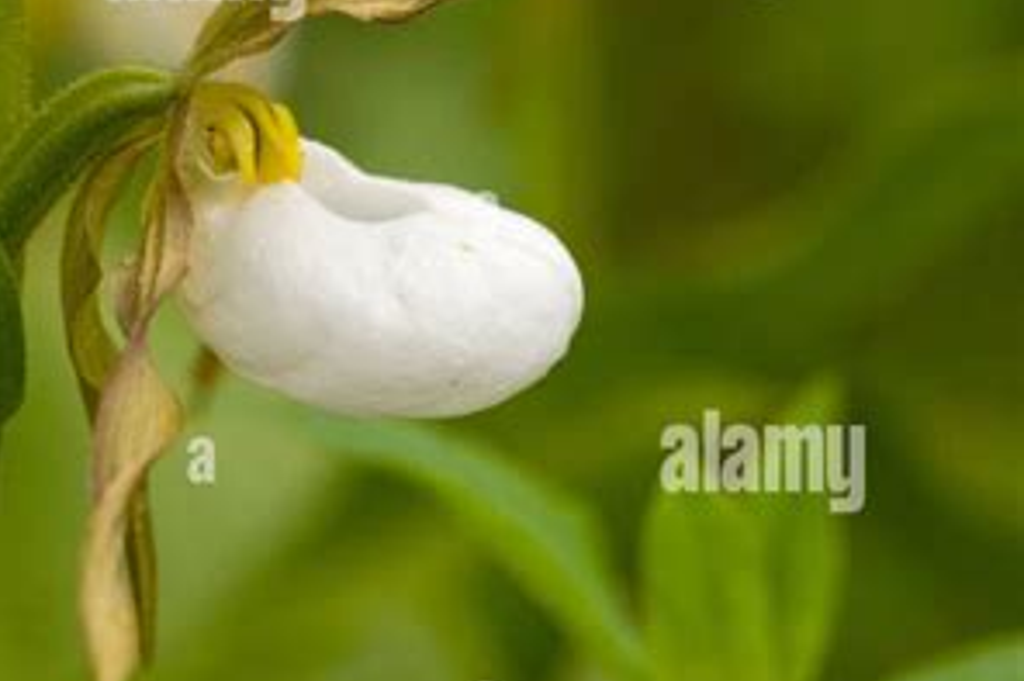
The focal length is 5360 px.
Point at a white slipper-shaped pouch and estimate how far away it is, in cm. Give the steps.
Pixel: (375, 292)
Edge pixels: (188, 260), (576, 323)
Size in pixels = sqrt((576 - 188)**2 + (323 - 260)**2) = 393 px
Actual size ~ 2.2 cm
Depth = focal length * actual size / size in pixels = 5360 * 2.2 / 393 = 30.0 cm
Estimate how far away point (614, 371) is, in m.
0.42
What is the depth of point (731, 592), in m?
0.34
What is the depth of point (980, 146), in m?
0.41
